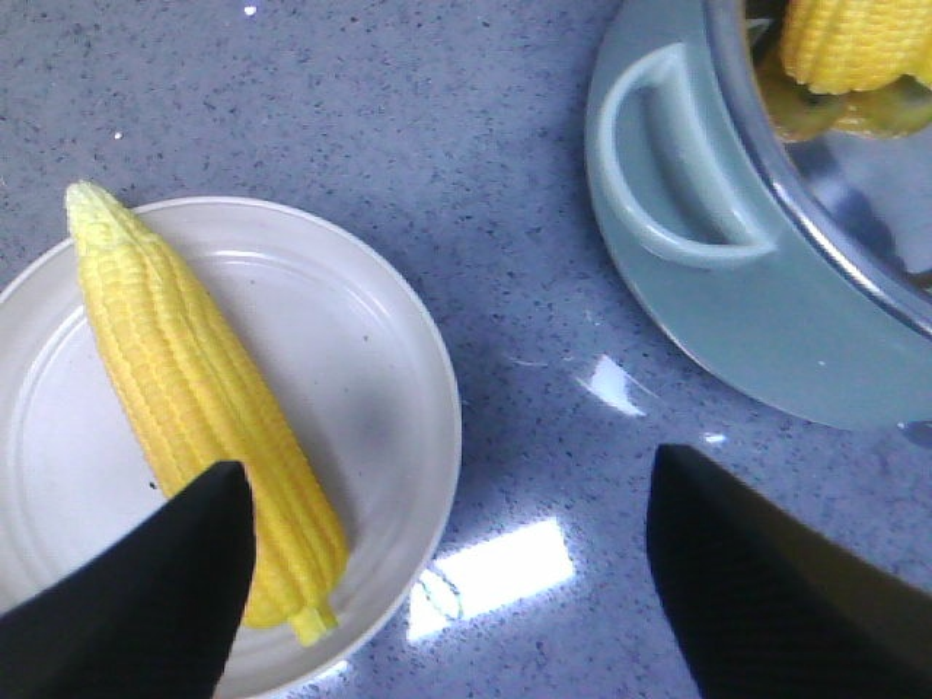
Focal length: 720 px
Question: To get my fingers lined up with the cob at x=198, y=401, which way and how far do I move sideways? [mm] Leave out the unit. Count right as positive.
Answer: -89

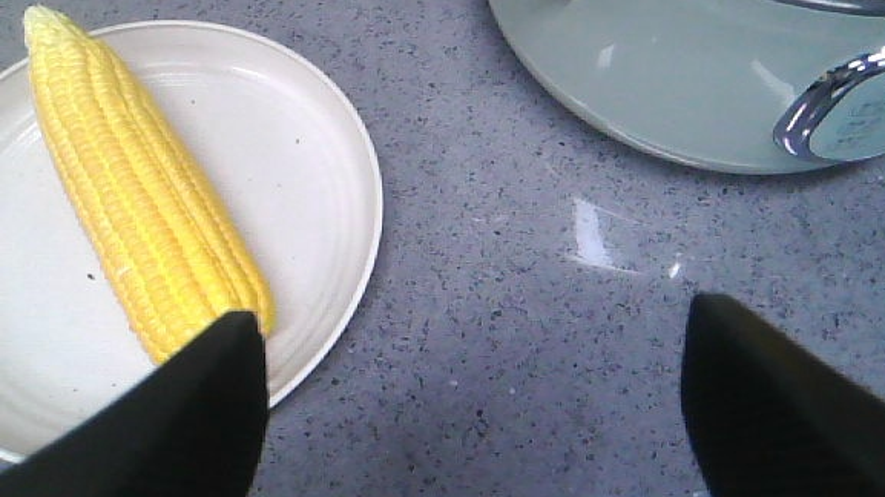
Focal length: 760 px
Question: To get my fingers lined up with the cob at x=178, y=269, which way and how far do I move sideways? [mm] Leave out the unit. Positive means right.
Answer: -107

